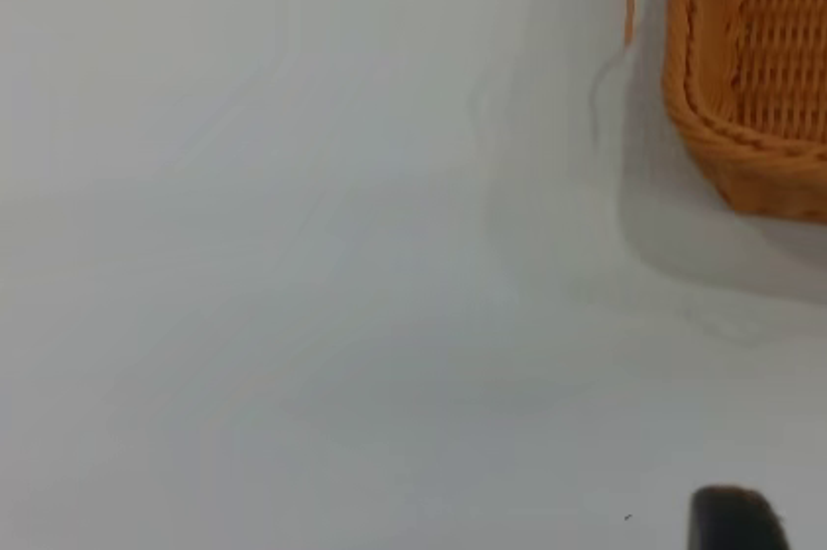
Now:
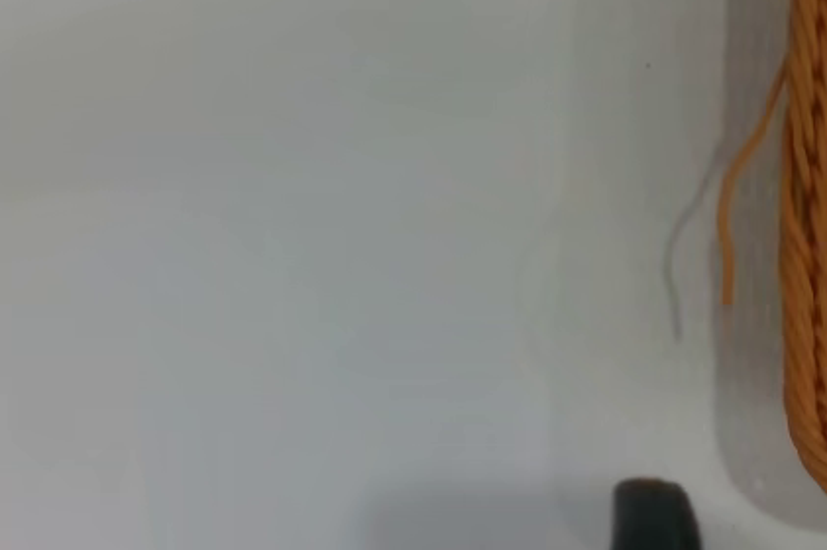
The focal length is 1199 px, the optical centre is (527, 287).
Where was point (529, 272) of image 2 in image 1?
[484, 90]
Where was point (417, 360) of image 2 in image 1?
[388, 141]
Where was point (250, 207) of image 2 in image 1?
[272, 29]
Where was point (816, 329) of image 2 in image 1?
[689, 43]
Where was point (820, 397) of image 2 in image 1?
[687, 80]
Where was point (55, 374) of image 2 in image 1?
[99, 125]
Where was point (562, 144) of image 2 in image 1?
[520, 10]
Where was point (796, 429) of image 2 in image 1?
[667, 97]
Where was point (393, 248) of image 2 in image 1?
[380, 65]
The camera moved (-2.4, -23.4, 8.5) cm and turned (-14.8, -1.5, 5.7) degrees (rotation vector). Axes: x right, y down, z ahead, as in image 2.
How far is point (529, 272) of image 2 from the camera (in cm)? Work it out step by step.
Same point in image 1: (484, 90)
Lens distortion: small
Corrected for the turn = (484, 90) rotated by (14.8, 1.5, -5.7) degrees = (476, -245)
Disparity in y = -245 - 272 = -517 px
Pixels from centre = -245 - 287 = -532 px
Depth = (focal length · move down - pixels from centre · move ahead) / disparity = (1199 · (-23.4) - (-532) · 8.5) / (-517) = (-28056.6 - (-4522)) / (-517) = -23534.6 / (-517) = 45.5 cm
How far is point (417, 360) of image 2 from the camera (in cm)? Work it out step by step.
Same point in image 1: (388, 141)
Lens distortion: small
Corrected for the turn = (388, 141) rotated by (14.8, 1.5, -5.7) degrees = (381, -175)
Disparity in y = -175 - 360 = -535 px
Pixels from centre = -175 - 287 = -462 px
Depth = (focal length · move down - pixels from centre · move ahead) / disparity = (1199 · (-23.4) - (-462) · 8.5) / (-535) = (-28056.6 - (-3927)) / (-535) = -24129.6 / (-535) = 45.1 cm
